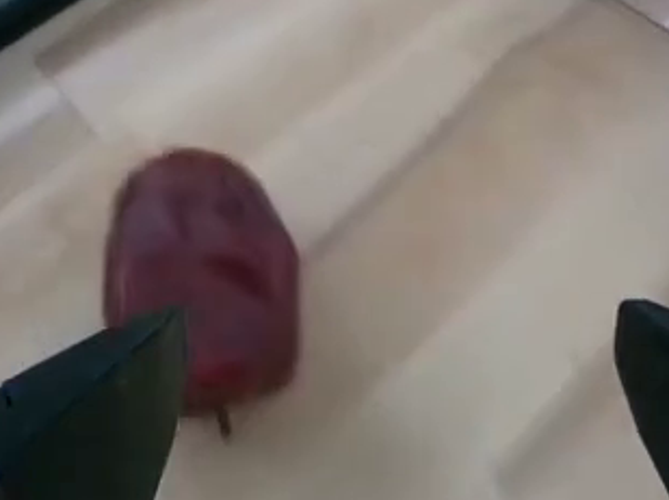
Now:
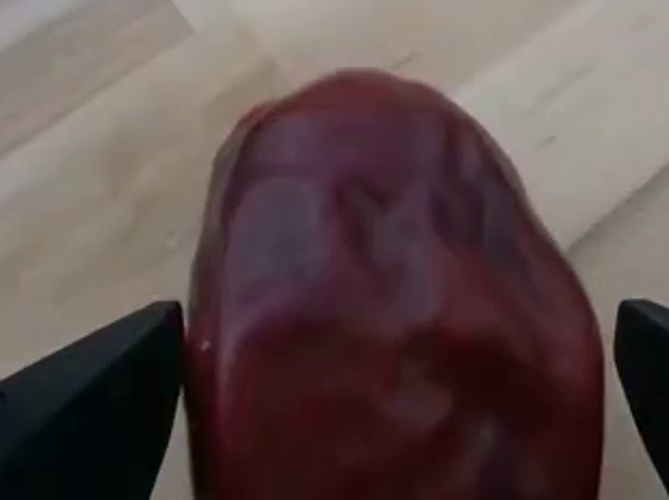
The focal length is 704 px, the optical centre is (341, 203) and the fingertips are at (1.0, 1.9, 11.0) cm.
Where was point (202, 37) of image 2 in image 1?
[104, 140]
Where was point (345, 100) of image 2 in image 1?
[172, 163]
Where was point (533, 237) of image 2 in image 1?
[268, 217]
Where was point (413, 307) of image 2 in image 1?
[207, 247]
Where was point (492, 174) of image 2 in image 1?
[246, 188]
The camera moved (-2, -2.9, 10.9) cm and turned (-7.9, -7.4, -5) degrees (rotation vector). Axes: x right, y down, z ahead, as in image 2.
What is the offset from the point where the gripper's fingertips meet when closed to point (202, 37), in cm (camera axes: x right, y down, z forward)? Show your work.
Same point in image 1: (104, 140)
Lens distortion: small
Corrected for the turn = (104, 140) rotated by (7.9, 7.4, 5) degrees = (208, 28)
Disparity in y = 28 − 37 = -9 px, too small to triangulate
Estimated depth ≈ 14.5 cm
Right of the camera = (x − centre x) × depth ÷ focal length = (202 − 341) × 14.5 ÷ 704 = -2.9 cm
Down from the camera = (y − centre y) × depth ÷ focal length = (37 − 203) × 14.5 ÷ 704 = -3.4 cm
From the fingertips = (right, down, depth) − fingertips = (-2.9, -3.4, 14.5) − (1.0, 1.9, 11.0) = (-3.9, -5.3, 3.5) cm
If I closed now, would that point be between the fingertips? no
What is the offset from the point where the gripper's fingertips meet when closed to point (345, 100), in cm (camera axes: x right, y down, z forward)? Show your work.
Same point in image 1: (172, 163)
Lens distortion: small
Corrected for the turn = (172, 163) rotated by (7.9, 7.4, 5) degrees = (272, 55)
Disparity in x = 272 − 345 = -73 px
Pixels from centre = 272 − 341 = -69 px
Depth = (focal length × move right − pixels from centre × move ahead) ÷ disparity = (704 × (-2) − (-69) × 10.9) ÷ (-73) = (-1408 − (-752.1)) ÷ (-73) = -655.9 ÷ (-73) = 9.0 cm
Right of the camera = (x − centre x) × depth ÷ focal length = (345 − 341) × 9.0 ÷ 704 = 0.1 cm
Down from the camera = (y − centre y) × depth ÷ focal length = (100 − 203) × 9.0 ÷ 704 = -1.3 cm
From the fingertips = (right, down, depth) − fingertips = (0.1, -1.3, 9.0) − (1.0, 1.9, 11.0) = (-0.9, -3.2, -2.0) cm
If I closed now, would that point be between the fingertips? no
